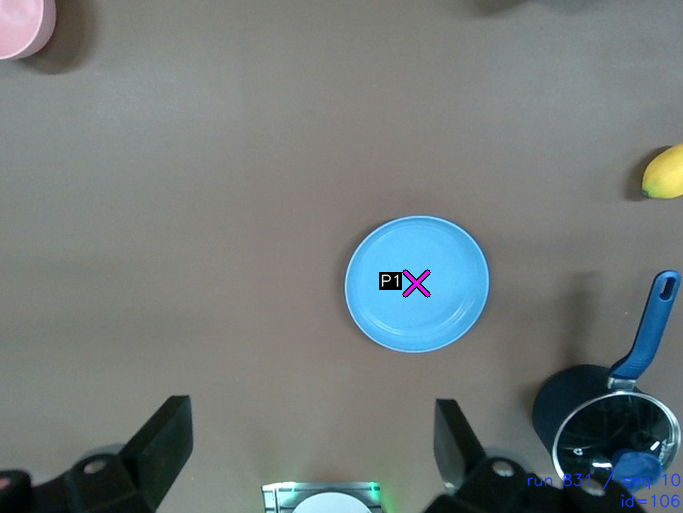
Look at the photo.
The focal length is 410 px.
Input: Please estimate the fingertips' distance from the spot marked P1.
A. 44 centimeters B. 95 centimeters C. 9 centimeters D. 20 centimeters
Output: A
